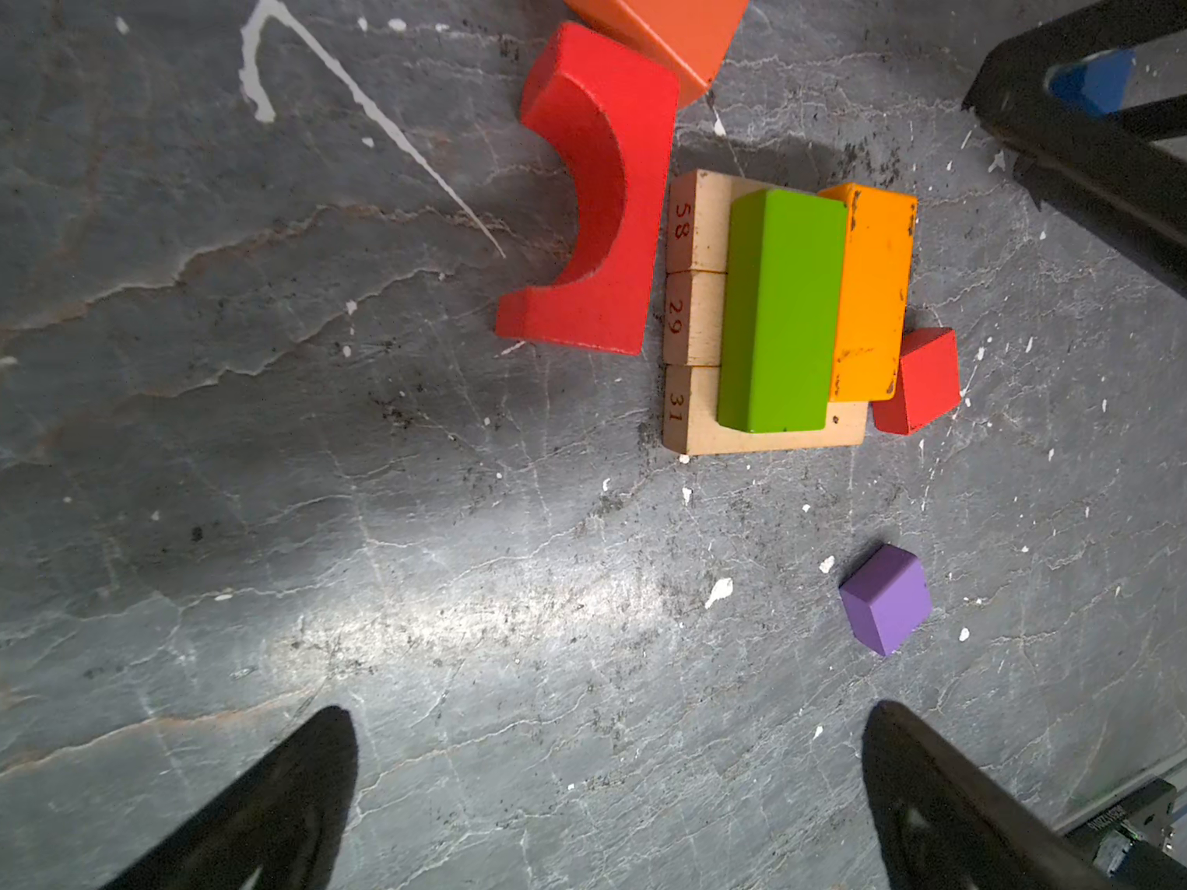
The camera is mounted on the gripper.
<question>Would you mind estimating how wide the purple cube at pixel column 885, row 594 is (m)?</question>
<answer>It's about 0.037 metres across.</answer>
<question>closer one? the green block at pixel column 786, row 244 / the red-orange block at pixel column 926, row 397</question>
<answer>Looks like the green block.</answer>
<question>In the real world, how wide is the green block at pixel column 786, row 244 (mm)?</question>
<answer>I'd estimate 33 millimetres.</answer>
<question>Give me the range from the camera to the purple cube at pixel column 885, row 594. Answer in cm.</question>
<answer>Close to 20.4 centimetres.</answer>
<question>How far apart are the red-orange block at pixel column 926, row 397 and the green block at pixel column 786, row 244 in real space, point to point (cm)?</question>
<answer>Looks like 9.6 centimetres.</answer>
